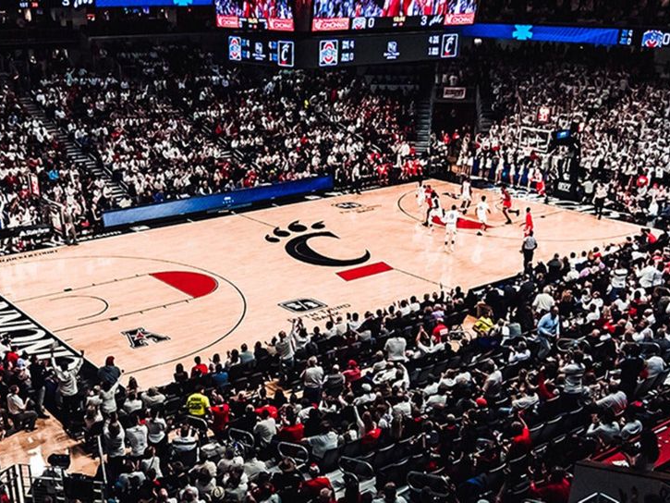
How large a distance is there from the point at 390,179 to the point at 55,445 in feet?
85.6

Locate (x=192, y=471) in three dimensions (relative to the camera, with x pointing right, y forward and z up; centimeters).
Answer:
(-192, 1127, -297)

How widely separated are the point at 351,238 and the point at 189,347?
11.0 m

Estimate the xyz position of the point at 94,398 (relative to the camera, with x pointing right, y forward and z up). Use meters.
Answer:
(-4.21, 14.52, -2.59)

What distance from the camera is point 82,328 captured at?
68.8ft

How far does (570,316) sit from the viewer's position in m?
19.0

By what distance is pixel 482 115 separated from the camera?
4432 centimetres

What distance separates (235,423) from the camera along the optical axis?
13.6 metres

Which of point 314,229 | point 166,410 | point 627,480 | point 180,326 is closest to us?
point 627,480

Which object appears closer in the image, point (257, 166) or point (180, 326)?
point (180, 326)

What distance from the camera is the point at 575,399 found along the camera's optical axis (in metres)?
13.5

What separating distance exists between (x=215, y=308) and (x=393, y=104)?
80.0 feet

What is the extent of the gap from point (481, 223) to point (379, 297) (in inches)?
360

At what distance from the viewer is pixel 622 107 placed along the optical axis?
3971 cm

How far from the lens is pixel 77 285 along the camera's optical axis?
954 inches

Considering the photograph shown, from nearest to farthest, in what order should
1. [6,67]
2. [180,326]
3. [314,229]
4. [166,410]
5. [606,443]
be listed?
1. [606,443]
2. [166,410]
3. [180,326]
4. [314,229]
5. [6,67]

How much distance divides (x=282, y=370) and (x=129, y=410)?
3.75m

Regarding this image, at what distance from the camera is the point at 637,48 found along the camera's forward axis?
41813 mm

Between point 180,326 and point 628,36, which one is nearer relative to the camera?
point 180,326

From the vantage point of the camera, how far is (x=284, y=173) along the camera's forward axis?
36.1m

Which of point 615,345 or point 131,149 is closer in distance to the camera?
point 615,345

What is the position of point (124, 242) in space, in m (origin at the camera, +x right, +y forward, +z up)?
(-7.28, 28.67, 0.30)

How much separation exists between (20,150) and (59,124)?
3843mm
